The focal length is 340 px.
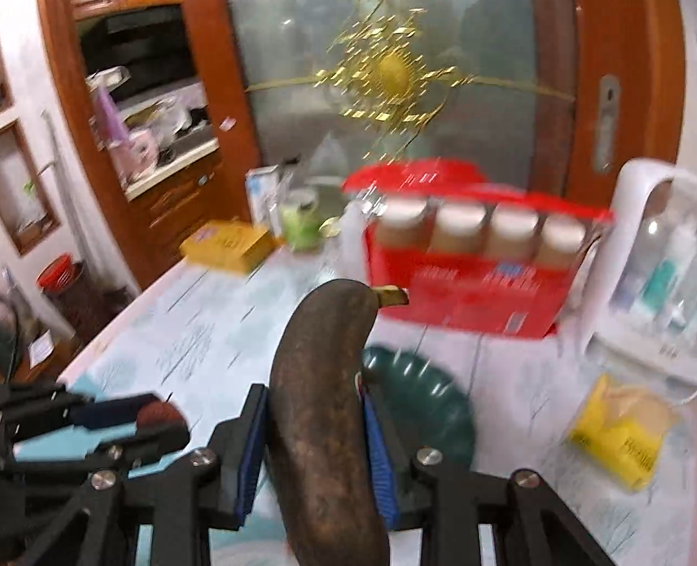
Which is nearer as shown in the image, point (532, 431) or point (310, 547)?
point (310, 547)

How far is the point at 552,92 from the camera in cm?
38.2

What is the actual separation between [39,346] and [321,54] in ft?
5.227

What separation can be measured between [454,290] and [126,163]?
1397 millimetres

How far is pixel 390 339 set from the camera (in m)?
0.468

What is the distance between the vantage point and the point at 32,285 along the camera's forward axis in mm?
1044

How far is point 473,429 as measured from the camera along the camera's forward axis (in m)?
0.323

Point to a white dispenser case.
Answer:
(668, 279)

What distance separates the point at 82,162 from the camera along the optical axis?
2.921 ft

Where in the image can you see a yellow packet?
[625, 432]

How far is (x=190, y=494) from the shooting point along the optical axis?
0.057 m

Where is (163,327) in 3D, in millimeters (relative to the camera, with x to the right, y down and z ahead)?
(-323, 74, 520)

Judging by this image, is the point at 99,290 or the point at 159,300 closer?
the point at 159,300

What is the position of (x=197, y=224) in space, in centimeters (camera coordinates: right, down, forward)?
(-75.2, -30.4, 154.5)

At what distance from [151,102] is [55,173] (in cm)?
84.5

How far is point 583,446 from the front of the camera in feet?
0.914

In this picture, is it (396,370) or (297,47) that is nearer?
(396,370)

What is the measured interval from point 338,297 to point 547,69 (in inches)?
20.29

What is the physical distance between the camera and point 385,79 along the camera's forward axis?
477mm

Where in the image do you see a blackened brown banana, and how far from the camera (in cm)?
(324, 421), 9.3 cm
